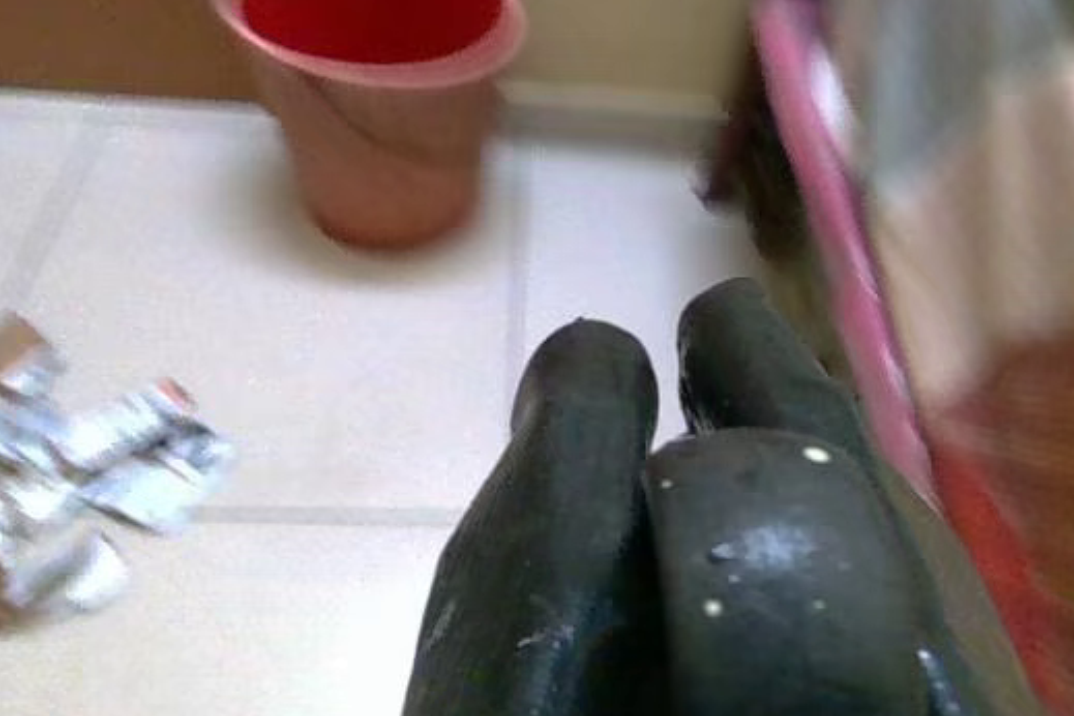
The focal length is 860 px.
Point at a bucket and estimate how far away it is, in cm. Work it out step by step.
Position in the image: (394, 129)
Endpoints: (277, 119), (519, 6)
Span in the image = √((519 − 277)² + (119 − 6)²) = 267 px
Actual span ≈ 27.1 cm
Distance from the camera = focal length × actual span / span in the image = 860 × 27.1 / 267 = 87.3 cm
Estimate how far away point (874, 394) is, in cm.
59.2
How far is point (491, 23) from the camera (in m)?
0.906
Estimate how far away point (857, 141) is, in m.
0.686
